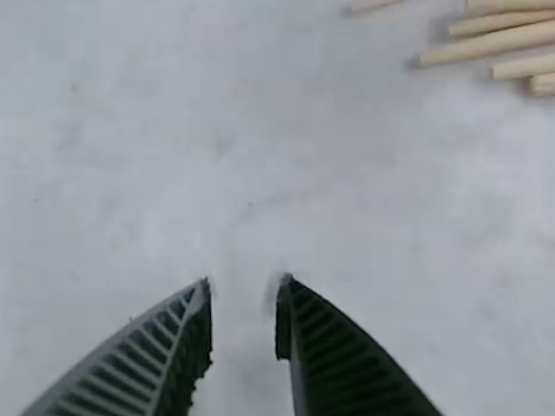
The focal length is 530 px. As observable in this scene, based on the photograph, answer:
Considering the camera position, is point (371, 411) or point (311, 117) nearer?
point (371, 411)

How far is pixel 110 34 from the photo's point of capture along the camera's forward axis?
8.05 inches

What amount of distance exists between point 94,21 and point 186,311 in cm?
14.1

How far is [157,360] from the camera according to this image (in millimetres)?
101

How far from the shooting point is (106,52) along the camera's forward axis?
8.01 inches

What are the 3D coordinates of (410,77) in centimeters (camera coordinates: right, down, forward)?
(4.3, -4.2, 17.5)

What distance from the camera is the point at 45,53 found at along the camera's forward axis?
0.685 ft

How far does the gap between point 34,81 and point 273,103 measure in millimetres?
100

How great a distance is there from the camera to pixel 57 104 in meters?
0.205

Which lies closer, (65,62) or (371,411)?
(371,411)

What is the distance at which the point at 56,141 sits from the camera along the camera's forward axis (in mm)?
204

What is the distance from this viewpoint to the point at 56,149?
20.3 centimetres

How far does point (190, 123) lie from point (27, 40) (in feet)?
0.273

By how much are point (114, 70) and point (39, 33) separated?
40 mm

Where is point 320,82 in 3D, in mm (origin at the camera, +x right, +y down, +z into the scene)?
(14, -42, 179)

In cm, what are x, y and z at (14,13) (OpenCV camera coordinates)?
(-11.0, -8.2, 21.7)

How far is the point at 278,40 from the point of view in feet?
0.614

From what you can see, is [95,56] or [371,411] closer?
[371,411]

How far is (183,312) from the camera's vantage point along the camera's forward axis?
4.81 inches

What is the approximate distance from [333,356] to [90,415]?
0.045 metres

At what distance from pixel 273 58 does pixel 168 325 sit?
10.7cm
